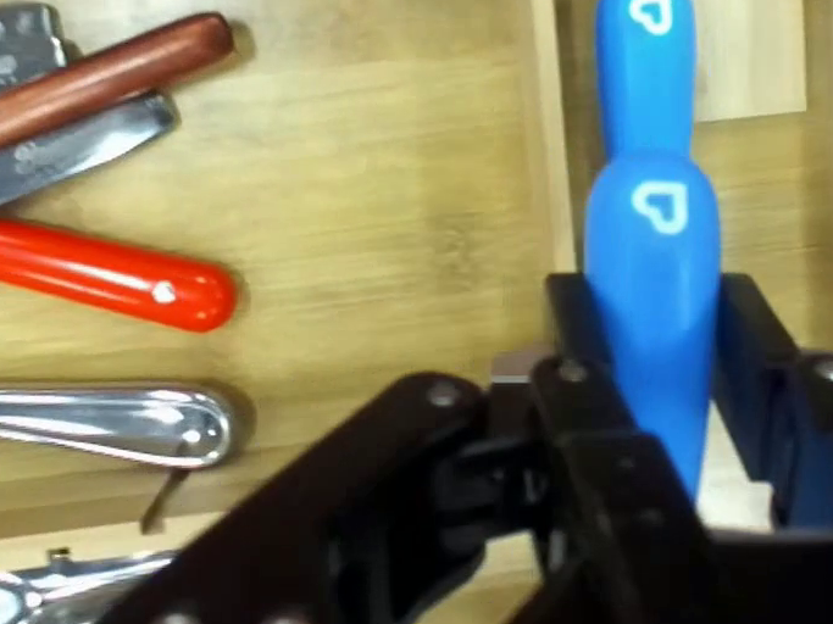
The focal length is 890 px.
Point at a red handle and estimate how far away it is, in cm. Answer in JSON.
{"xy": [81, 268], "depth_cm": 23.0}
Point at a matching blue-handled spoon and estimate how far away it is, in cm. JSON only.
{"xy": [647, 59], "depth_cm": 20.0}
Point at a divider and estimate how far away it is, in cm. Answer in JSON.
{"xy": [536, 66], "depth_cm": 20.5}
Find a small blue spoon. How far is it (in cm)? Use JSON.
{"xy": [654, 258], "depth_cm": 16.4}
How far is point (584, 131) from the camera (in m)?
0.235
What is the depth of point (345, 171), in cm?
24.3
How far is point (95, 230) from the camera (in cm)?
23.9
